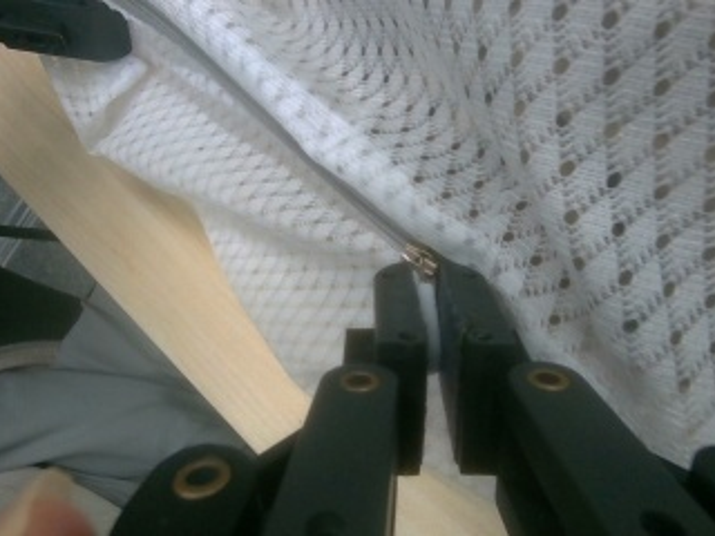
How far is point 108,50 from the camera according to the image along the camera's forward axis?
0.573 ft

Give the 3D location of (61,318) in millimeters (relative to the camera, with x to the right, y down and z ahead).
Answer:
(-270, 46, 454)

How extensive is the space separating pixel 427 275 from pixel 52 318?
0.450 m

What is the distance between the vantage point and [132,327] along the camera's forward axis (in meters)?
0.282

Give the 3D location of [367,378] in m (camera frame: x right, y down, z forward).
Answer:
(0.002, 0.016, 0.070)

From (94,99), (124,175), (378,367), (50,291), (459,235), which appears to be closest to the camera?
(378,367)

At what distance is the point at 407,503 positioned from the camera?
0.163 m

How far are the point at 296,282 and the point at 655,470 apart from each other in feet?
0.384

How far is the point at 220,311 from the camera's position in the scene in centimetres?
20.6

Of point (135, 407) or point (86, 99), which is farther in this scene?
point (135, 407)

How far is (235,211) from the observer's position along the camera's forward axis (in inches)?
6.15

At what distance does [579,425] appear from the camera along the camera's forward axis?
0.186ft

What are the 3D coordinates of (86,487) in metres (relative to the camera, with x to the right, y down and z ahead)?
(-0.142, 0.115, 0.259)

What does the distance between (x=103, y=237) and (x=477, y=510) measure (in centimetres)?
20.3

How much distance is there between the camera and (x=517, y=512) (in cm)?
6.7

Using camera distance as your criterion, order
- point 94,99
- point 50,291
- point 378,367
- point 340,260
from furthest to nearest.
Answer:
point 50,291 → point 94,99 → point 340,260 → point 378,367

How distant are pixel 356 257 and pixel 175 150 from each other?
0.272 ft

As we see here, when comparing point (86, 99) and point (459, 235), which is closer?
point (459, 235)

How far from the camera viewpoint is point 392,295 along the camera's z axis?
3.53 inches

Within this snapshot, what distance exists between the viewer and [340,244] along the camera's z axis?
131mm

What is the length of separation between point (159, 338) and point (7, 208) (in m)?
1.132
